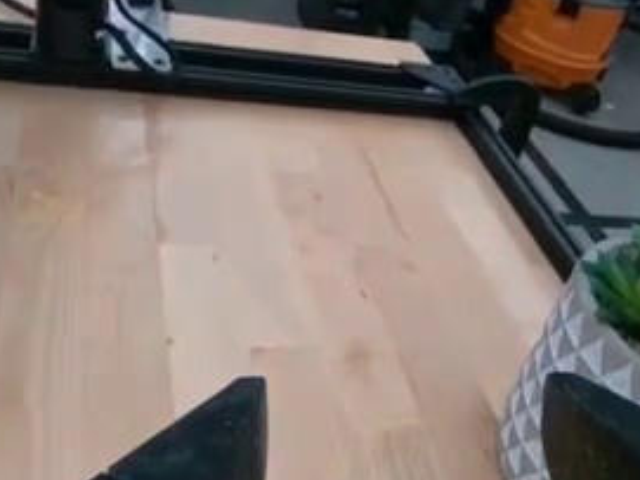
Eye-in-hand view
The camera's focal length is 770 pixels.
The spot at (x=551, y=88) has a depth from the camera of 2.972 metres.
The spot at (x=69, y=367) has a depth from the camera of 0.410 metres.
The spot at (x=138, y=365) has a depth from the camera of 0.421 metres.
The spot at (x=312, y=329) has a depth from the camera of 0.474 metres.
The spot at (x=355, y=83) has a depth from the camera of 0.745 metres.
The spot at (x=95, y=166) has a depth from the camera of 0.564 metres.
